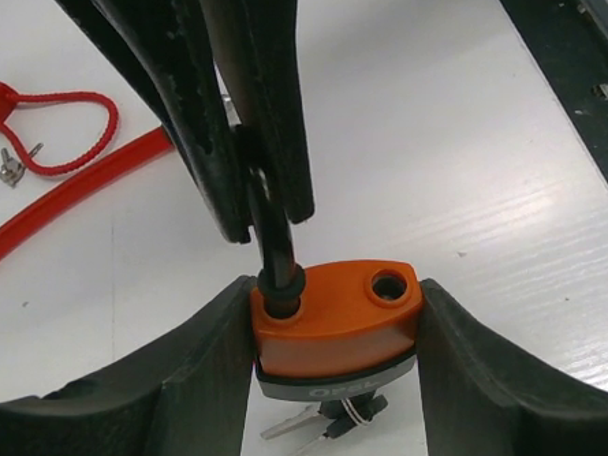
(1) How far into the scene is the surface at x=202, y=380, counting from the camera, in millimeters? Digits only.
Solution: 80
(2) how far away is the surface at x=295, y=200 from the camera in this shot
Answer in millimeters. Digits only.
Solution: 105
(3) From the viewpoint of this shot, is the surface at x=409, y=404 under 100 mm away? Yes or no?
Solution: yes
